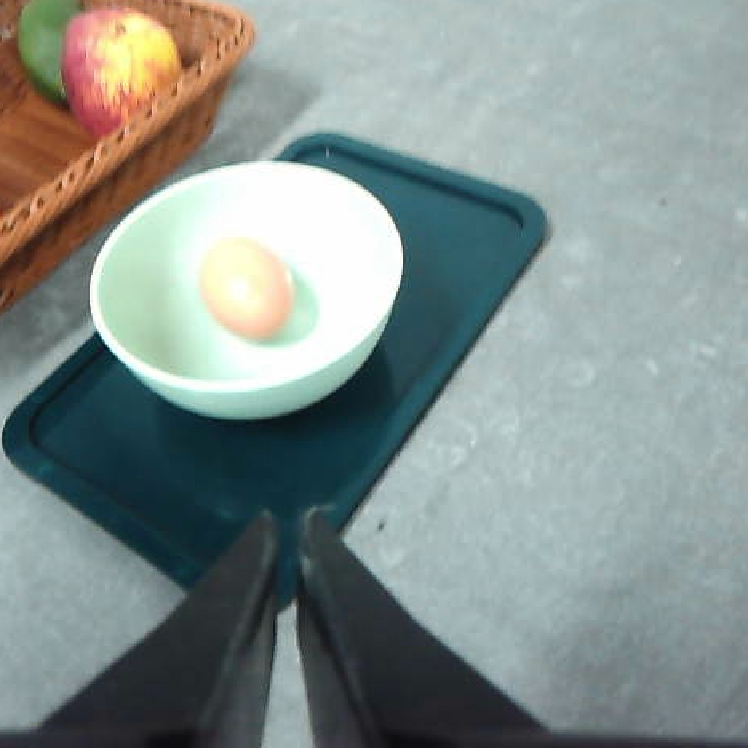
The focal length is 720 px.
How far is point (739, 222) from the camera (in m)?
0.37
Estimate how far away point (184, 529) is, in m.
0.30
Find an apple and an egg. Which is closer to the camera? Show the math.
Apple: at (120, 56), depth ≈ 39.7 cm
Egg: at (245, 280), depth ≈ 33.2 cm
Compare the depths: 33.2 < 39.7
Answer: egg
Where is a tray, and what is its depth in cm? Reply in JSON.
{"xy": [173, 480], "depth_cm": 31.6}
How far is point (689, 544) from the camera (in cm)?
27.9
